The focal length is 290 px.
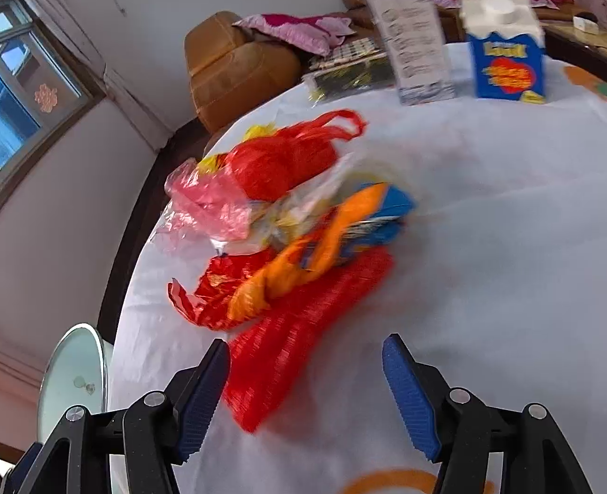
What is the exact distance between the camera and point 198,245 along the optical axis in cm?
22.4

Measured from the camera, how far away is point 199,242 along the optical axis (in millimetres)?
226

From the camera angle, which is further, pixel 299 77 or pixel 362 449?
pixel 299 77

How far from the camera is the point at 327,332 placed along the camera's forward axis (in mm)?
143

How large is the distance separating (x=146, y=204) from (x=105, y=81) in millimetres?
1157

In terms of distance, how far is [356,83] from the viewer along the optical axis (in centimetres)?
28.1

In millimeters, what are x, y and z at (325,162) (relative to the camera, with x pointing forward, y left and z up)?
(174, -13, 52)

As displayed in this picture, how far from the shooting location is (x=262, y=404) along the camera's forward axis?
115 mm

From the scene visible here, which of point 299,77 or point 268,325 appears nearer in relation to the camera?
point 268,325

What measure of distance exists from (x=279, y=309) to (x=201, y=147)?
2.317 metres

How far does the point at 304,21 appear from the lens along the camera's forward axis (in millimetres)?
1151

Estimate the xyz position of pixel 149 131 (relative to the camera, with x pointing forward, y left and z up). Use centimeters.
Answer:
(209.1, 130.1, 100.3)

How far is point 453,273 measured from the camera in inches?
5.26

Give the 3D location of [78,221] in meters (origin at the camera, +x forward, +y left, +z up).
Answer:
(1.247, 1.242, 0.168)

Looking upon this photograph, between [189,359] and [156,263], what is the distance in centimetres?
11.2

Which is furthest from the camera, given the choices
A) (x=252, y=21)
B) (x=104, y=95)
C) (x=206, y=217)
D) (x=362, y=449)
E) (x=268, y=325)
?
(x=104, y=95)

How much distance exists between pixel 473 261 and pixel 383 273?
2.00 inches

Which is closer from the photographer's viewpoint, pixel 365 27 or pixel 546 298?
pixel 546 298

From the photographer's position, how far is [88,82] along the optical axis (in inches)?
60.61

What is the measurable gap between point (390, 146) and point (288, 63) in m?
1.090

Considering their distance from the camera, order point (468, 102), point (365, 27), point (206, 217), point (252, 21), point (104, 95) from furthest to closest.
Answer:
1. point (104, 95)
2. point (365, 27)
3. point (252, 21)
4. point (468, 102)
5. point (206, 217)

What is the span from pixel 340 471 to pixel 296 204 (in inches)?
5.24

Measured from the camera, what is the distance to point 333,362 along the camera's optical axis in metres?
0.132
